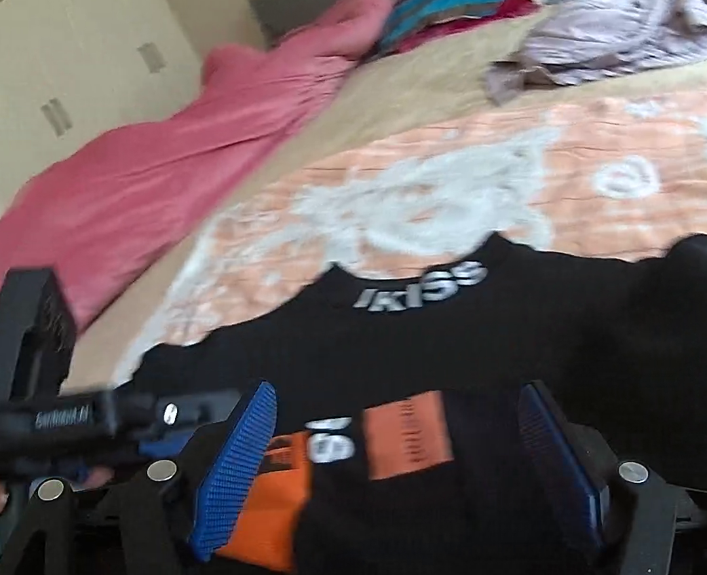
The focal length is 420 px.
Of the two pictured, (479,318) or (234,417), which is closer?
(234,417)

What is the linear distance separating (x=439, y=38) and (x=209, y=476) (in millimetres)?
1623

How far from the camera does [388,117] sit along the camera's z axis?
75.5 centimetres

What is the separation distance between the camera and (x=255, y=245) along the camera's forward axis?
0.533 metres

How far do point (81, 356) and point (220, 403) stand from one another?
59.8cm

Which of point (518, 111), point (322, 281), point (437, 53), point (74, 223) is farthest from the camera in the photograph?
point (437, 53)

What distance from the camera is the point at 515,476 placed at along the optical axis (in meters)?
0.162

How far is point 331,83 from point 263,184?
0.705m

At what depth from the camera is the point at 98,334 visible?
0.636 meters

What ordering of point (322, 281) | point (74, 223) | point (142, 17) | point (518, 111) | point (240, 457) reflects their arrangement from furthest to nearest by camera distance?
point (142, 17)
point (74, 223)
point (518, 111)
point (322, 281)
point (240, 457)

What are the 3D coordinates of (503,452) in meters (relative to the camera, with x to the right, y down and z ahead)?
(0.068, 0.077, 0.174)

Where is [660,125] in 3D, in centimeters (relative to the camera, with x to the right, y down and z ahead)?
(30.8, -16.6, 31.5)

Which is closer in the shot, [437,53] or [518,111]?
[518,111]

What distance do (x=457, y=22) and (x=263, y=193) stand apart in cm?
122.6

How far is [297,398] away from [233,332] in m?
0.122

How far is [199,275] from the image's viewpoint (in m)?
0.553

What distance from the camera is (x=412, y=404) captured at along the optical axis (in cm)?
22.0

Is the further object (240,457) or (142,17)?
(142,17)

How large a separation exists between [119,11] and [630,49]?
2829 mm

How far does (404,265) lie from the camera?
0.347 m

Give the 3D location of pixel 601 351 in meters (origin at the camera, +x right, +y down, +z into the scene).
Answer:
(0.122, 0.032, 0.178)

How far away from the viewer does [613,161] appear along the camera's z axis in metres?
0.313

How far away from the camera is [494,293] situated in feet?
0.824
